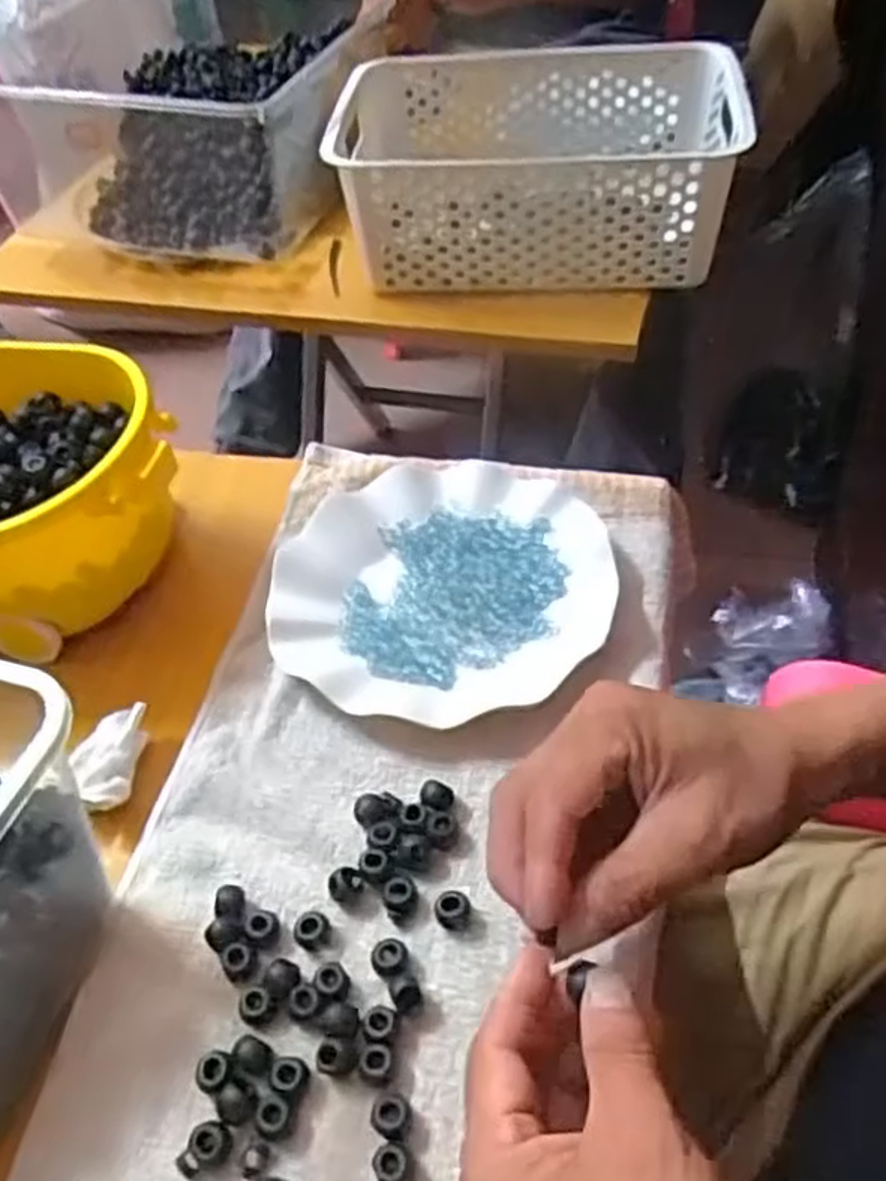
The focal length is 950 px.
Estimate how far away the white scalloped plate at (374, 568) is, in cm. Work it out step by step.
Endpoints: (266, 595), (618, 595)
Actual size ≈ 19.4 cm
Apparent size = 618 - 266 = 352 px
Distance from the camera = focal length * actual size / apparent size = 950 * 19.4 / 352 = 52.4 cm
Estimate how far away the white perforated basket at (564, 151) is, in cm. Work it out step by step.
Endpoints: (317, 151), (756, 132)
Actual size ≈ 35.5 cm
Apparent size = sqrt((756 - 317)^2 + (151 - 132)^2) = 439 px
Distance from the camera = focal length * actual size / apparent size = 950 * 35.5 / 439 = 76.8 cm
